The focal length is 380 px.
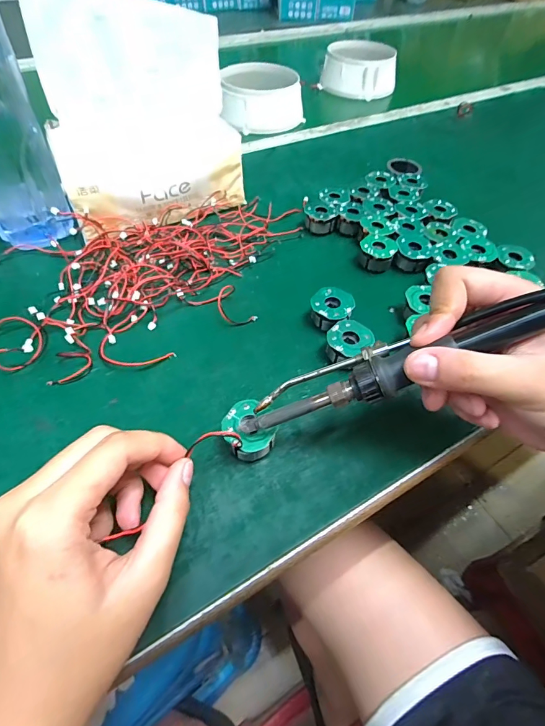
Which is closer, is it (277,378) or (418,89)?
(277,378)

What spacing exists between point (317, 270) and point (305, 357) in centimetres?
10.3

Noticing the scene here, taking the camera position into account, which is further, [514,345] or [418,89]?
[418,89]

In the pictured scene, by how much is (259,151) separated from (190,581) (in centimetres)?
46.8

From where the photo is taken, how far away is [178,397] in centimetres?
25.7

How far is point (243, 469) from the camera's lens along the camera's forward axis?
0.23 meters

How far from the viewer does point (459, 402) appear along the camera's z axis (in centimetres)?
18.3

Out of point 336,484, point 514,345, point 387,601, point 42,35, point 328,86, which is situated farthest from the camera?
point 328,86

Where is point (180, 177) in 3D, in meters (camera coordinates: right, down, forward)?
(-0.082, -0.168, 0.333)

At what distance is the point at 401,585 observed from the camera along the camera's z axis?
36.2cm

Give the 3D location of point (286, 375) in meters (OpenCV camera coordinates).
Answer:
(0.011, 0.008, 0.270)

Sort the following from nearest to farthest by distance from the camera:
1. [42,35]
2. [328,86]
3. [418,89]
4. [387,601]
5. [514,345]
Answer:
[514,345], [42,35], [387,601], [328,86], [418,89]

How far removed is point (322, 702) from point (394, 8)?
1.70m

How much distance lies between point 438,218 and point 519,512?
0.89 metres

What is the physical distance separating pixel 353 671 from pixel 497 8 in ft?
5.78

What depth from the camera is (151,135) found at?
31.4cm

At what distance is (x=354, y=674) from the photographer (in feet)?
1.19

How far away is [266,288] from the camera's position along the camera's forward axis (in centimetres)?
32.2

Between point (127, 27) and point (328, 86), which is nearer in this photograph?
point (127, 27)

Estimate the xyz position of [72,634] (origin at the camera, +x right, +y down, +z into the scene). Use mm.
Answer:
(-70, 94, 142)

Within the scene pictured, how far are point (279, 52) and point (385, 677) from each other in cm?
121.7

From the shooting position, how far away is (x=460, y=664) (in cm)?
32.6

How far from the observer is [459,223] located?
1.134 ft
